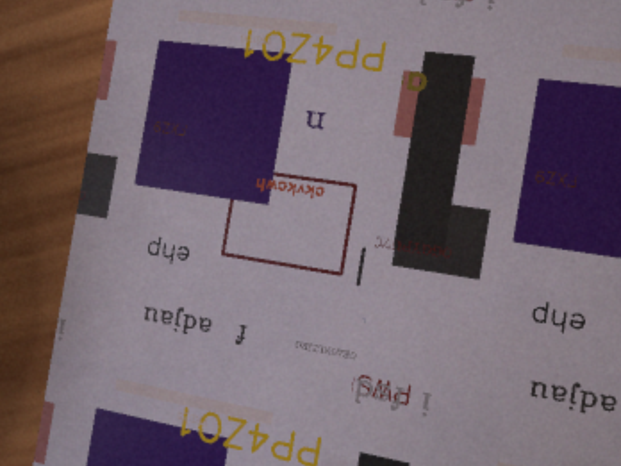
* **additional distance the spot at (66, 193) beyond the spot at (302, 402) (centimeters):** 2
* **additional distance the spot at (273, 58) beyond the spot at (605, 357) (centimeters):** 3
* **the spot at (538, 106) depth value (centimeters):** 13
* **range to the spot at (488, 377) (centimeters):** 13
* **lens-to-spot at (607, 399) distance (centimeters):** 12
